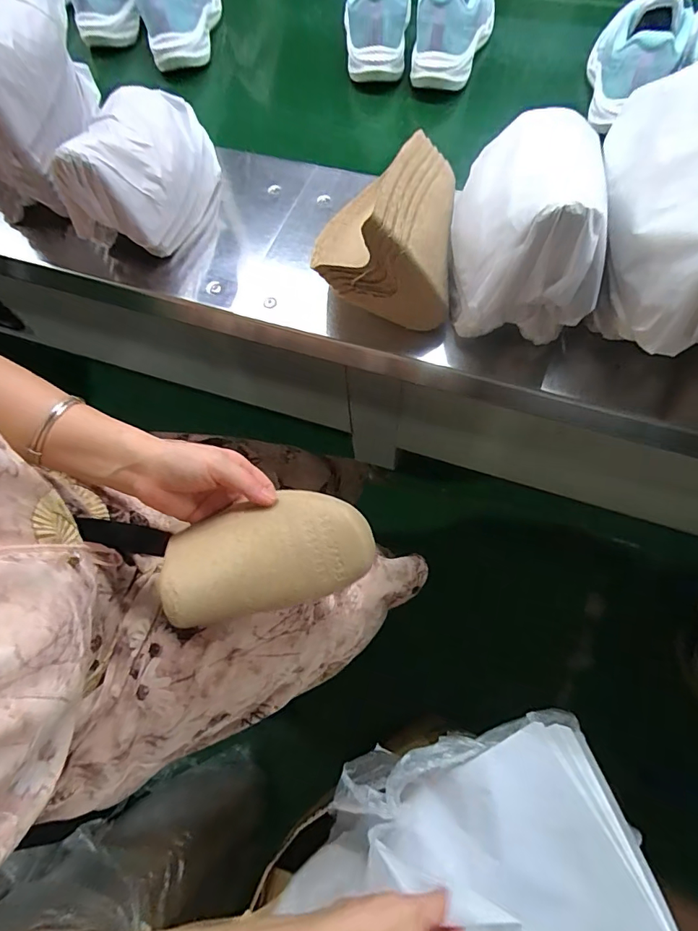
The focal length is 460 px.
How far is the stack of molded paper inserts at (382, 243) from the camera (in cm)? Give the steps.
Opposite edges: (417, 130), (419, 332)
Actual span ≈ 18.2 cm
Span in the image = √((419 - 417)² + (332 - 130)²) = 202 px
Distance from the camera = focal length · actual span / span in the image = 460 · 18.2 / 202 = 41.4 cm
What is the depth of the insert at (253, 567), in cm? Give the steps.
Opposite edges: (156, 585), (372, 531)
Actual span ≈ 19.0 cm
Span in the image = √((372 - 156)² + (585 - 531)²) = 223 px
Distance from the camera = focal length · actual span / span in the image = 460 · 19.0 / 223 = 39.2 cm
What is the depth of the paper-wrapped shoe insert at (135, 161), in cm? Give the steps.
Opposite edges: (49, 171), (221, 171)
Actual span ≈ 17.9 cm
Span in the image = 221 - 49 = 172 px
Distance from the camera = focal length · actual span / span in the image = 460 · 17.9 / 172 = 47.9 cm
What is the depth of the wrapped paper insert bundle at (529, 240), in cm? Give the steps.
Opposite edges: (533, 110), (533, 344)
Actual span ≈ 19.4 cm
Span in the image = 344 - 110 = 234 px
Distance from the camera = focal length · actual span / span in the image = 460 · 19.4 / 234 = 38.1 cm
